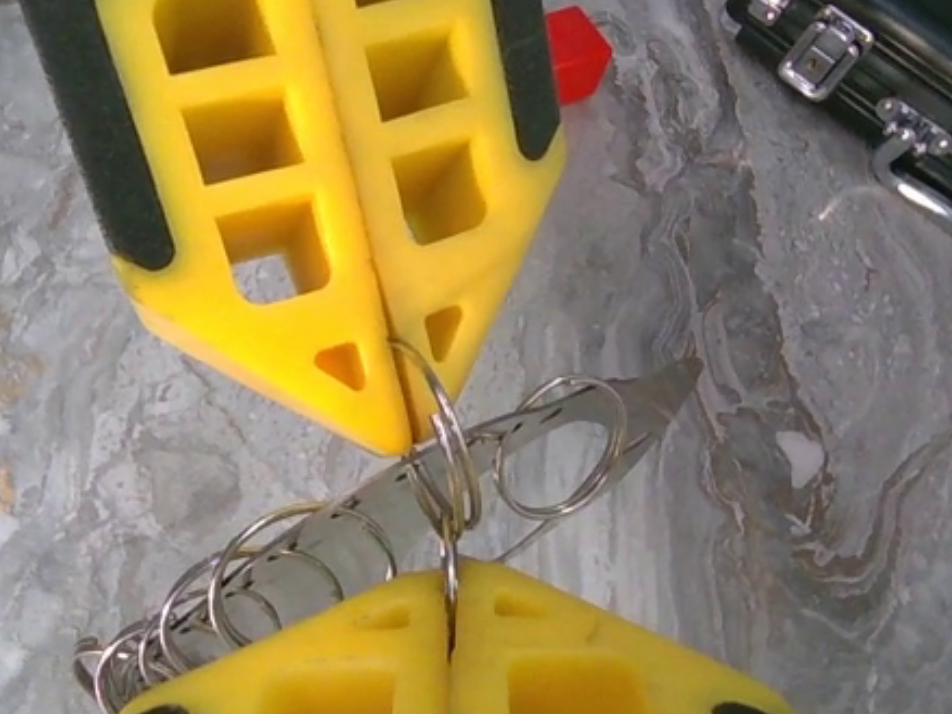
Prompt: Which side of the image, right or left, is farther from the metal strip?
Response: left

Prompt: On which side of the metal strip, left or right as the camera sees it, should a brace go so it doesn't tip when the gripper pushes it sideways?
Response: right

